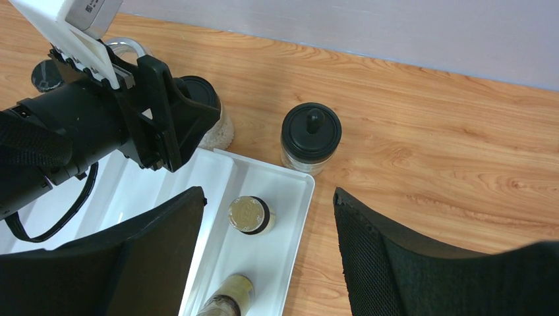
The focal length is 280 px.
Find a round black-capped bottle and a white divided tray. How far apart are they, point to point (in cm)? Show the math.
Round black-capped bottle: pixel (311, 128), depth ~ 27.6 cm
White divided tray: pixel (231, 176), depth ~ 36.1 cm
Gap in the image plane ~ 10.5 cm
Depth gap = 36.1 - 27.6 = 8.5 cm
Distance = sqrt(gap in the image plane**2 + depth gap**2) = sqrt(10.5**2 + 8.5**2) = 13.5 cm
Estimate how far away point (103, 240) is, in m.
0.077
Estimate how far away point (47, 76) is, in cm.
31.5
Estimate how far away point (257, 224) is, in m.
0.228
